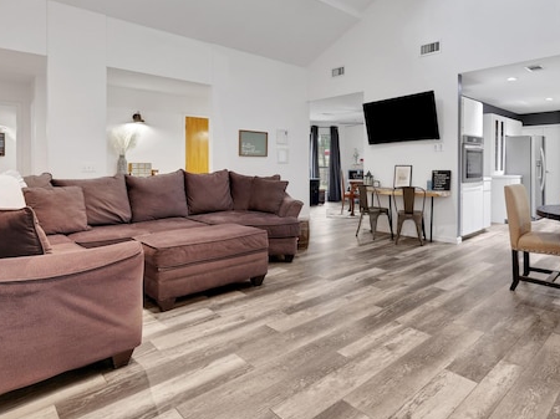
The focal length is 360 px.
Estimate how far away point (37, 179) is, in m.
3.50
